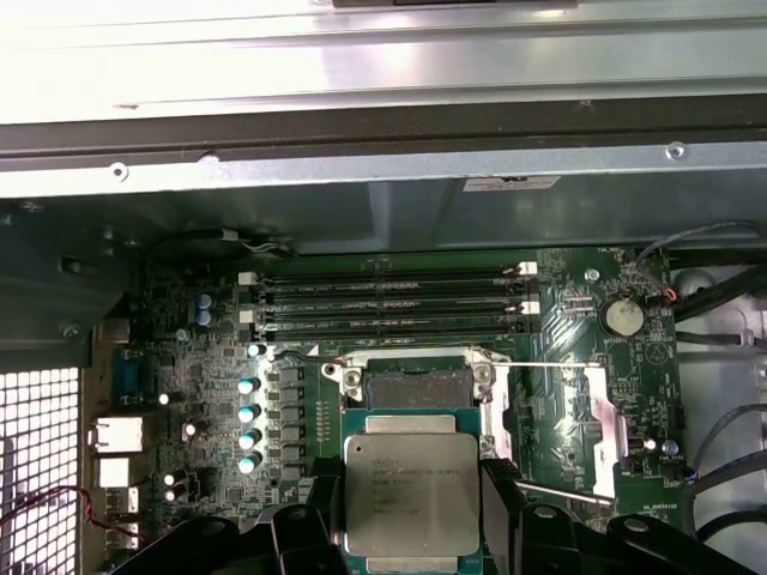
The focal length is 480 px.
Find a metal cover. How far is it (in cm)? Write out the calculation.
Location: (411, 484)
Endpoints: (345, 495), (478, 495)
Size in the image = 478 - 345 = 133 px
Physical size ≈ 4.2 cm
Depth = focal length × physical size / size in the image = 480 × 4.2 / 133 = 15.2 cm
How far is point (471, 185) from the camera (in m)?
0.16
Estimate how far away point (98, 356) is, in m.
0.24
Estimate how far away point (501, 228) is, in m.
0.22
